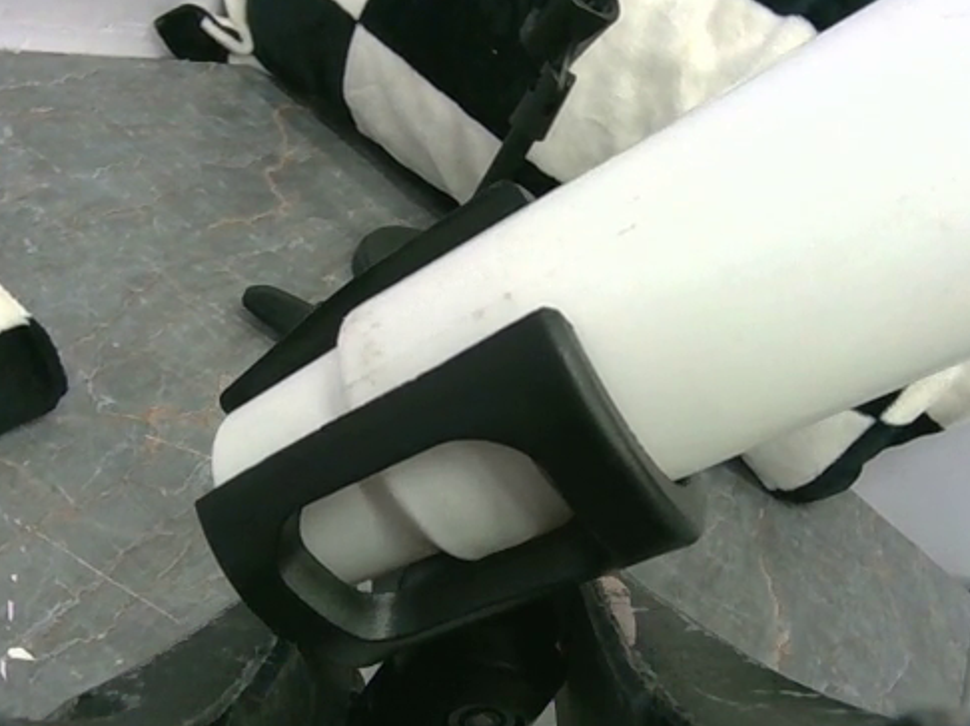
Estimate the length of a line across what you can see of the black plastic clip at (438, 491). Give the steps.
Actual size ≈ 2.6 cm
Edges: (385, 393), (502, 608)
Apparent size = √((502 - 385)² + (608 - 393)²) = 245 px
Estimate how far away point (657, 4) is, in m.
0.523
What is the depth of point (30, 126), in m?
0.490
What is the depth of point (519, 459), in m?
0.085
